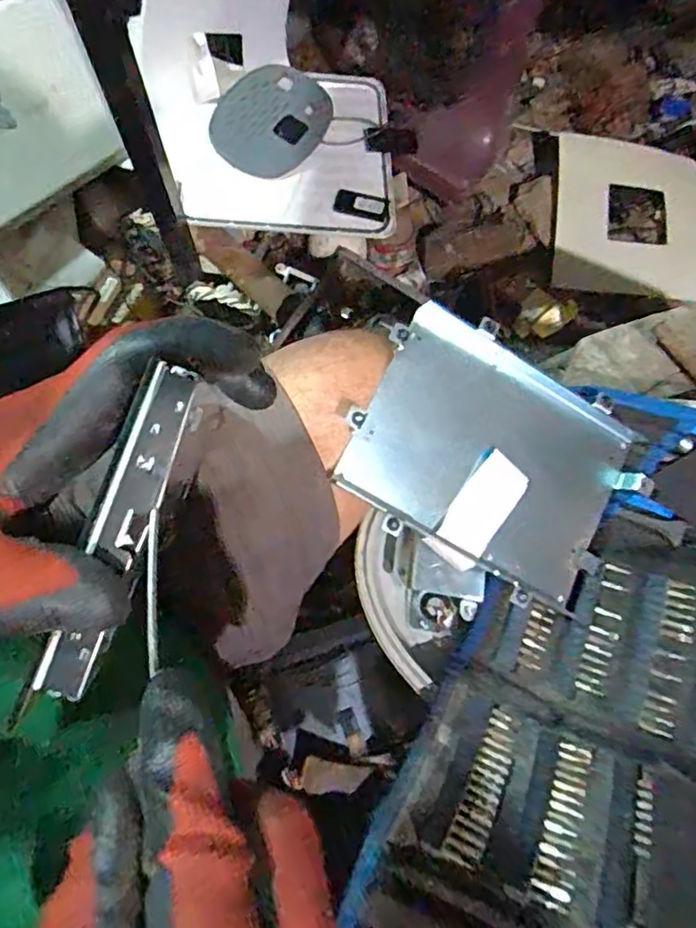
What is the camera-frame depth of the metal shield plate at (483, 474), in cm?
42.3
